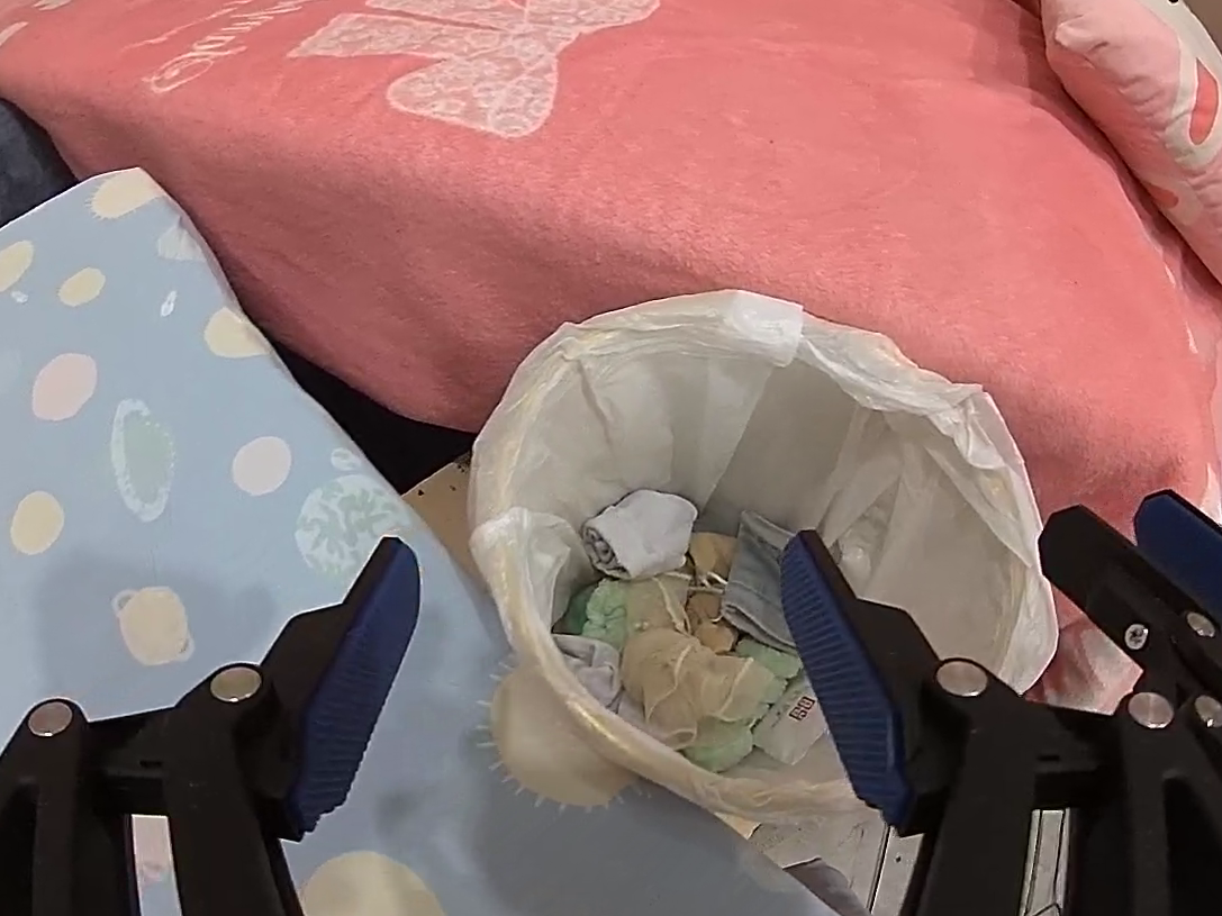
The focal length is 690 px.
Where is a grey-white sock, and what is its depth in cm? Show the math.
Location: (640, 532)
Edge pixels: (586, 550), (695, 519)
Span in the image = √((695 - 586)² + (550 - 519)²) = 113 px
Real span ≈ 7.5 cm
Distance from the camera = focal length × real span / span in the image = 690 × 7.5 / 113 = 45.8 cm
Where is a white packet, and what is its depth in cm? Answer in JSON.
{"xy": [791, 723], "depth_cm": 38.8}
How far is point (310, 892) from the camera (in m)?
0.175
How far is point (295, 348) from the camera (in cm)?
52.9
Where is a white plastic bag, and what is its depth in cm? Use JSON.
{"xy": [910, 419], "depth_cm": 32.9}
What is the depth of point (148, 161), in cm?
45.0
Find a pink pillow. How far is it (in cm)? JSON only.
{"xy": [1157, 105], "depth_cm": 42.2}
